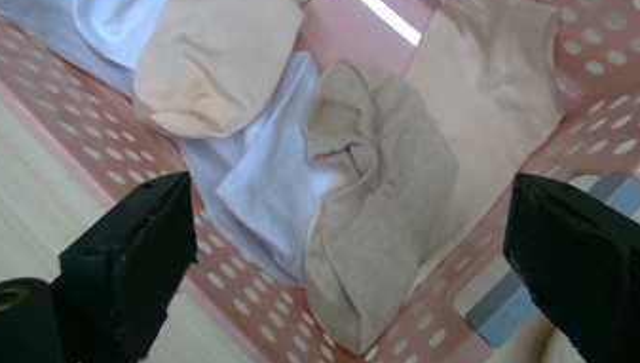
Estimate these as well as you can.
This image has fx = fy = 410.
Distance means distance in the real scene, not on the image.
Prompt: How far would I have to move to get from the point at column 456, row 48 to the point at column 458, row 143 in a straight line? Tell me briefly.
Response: 5.3 centimetres or so.

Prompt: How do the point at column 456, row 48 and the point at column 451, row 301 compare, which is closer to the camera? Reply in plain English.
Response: The point at column 451, row 301, by the look of it.

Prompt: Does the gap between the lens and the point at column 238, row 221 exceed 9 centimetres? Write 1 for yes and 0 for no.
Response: 1

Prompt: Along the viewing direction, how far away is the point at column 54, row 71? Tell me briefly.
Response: Roughly 20.9 centimetres.

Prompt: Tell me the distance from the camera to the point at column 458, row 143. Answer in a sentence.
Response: The point at column 458, row 143 sits about 22.6 centimetres away.

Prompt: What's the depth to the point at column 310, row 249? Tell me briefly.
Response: Estimated at 21.4 centimetres.

